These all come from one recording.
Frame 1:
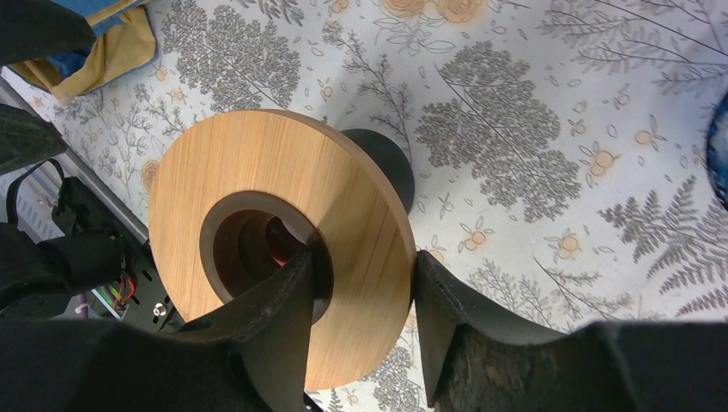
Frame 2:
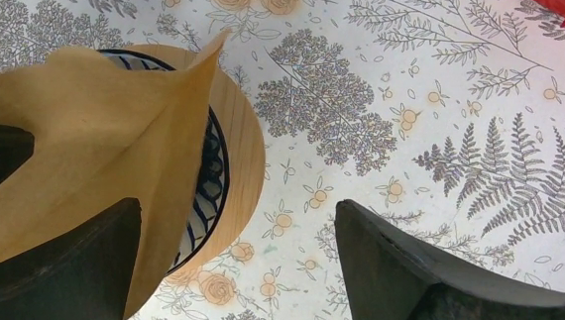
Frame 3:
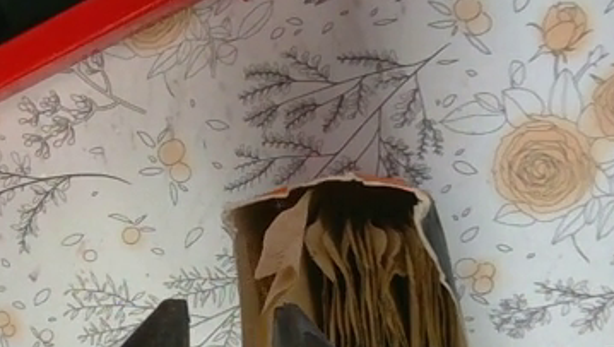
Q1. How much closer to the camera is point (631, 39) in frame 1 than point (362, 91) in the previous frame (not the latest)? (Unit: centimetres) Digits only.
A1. 13.4

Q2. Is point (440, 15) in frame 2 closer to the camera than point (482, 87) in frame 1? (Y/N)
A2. N.

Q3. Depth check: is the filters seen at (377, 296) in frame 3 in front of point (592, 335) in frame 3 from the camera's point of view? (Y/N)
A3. Y.

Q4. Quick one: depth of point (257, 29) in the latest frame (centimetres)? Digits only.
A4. 32.4

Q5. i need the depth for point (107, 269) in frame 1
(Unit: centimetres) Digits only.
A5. 38.6

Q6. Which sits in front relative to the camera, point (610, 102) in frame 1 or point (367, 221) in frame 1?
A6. point (367, 221) in frame 1

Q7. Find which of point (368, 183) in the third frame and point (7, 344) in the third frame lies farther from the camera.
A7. point (7, 344) in the third frame

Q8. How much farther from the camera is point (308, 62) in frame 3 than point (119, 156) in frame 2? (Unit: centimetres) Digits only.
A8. 17.0

